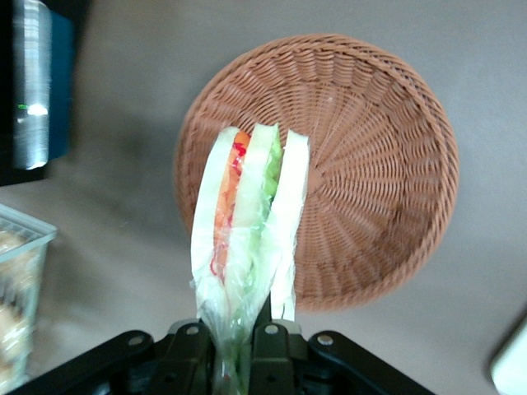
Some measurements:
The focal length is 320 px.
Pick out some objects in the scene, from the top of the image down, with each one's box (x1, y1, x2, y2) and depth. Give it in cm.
- black and blue device: [0, 0, 75, 186], 28.5 cm
- brown wicker basket: [175, 35, 459, 310], 35.7 cm
- clear plastic basket: [0, 204, 57, 394], 44.5 cm

